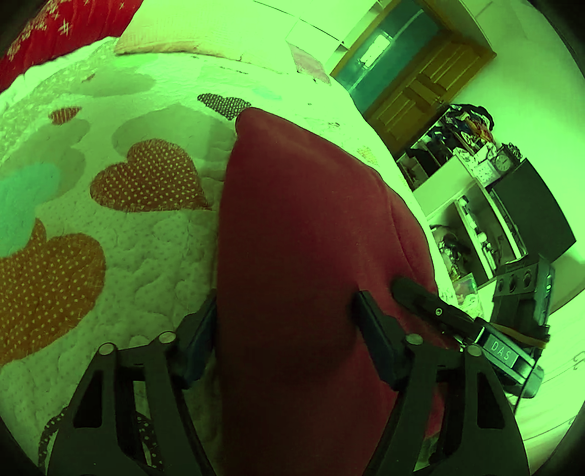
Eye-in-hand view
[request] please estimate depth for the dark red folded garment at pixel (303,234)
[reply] Depth: 12.7cm.
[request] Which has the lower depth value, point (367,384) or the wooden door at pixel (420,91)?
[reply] Point (367,384), I think.
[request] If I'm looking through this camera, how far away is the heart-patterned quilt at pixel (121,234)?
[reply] Somewhere near 10.8cm.
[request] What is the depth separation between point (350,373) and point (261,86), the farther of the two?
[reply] Point (261,86) sits 22.8cm further back.
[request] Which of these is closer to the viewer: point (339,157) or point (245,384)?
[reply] That would be point (245,384).
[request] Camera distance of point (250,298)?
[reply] About 10.5cm from the camera.
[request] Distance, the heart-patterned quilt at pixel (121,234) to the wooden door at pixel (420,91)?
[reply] Estimated: 299.9cm.
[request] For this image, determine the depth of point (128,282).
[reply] Roughly 9.8cm from the viewpoint.
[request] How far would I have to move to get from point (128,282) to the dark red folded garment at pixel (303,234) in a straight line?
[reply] 10.3cm or so.
